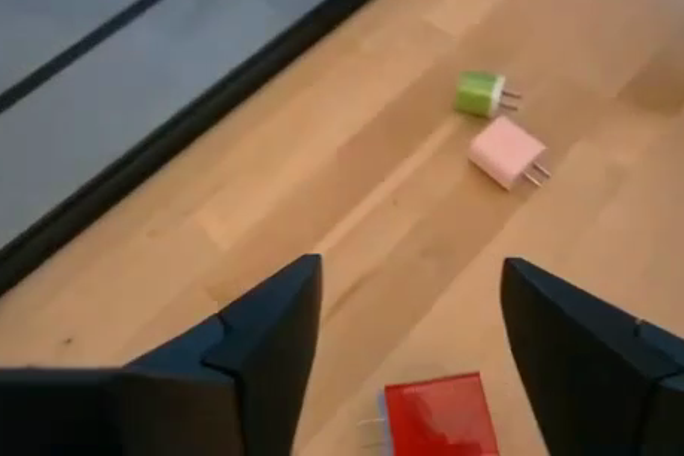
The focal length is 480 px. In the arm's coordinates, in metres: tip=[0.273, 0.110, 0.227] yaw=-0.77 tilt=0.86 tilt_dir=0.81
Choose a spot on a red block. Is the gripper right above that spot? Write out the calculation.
Red block: pixel (438, 410)
Where the gripper would land: (390, 386)
Offset right in the picture ≈ 0.025 m
Offset up in the picture ≈ -0.013 m
Picture right, in the arm's axes = (cos(yaw), sin(yaw)) = (cos(-0.77), sin(-0.77)) = (0.718, -0.696)
Picture up, in the arm's axes = (-sin(yaw), cos(yaw)) = (0.696, 0.718)
Move = offset right × picture right + offset up × picture up = 0.025 × (0.718, -0.696) + (-0.013) × (0.696, 0.718) = (0.009, -0.027) m
Target = tip + move = (0.273, 0.110) + (0.009, -0.027) = (0.282, 0.083) m
Length of the move = √(0.009² + (-0.027)²) = 0.028 m
Lined up (within 0.02 m)? 0.028 ≥ 0.02, so no
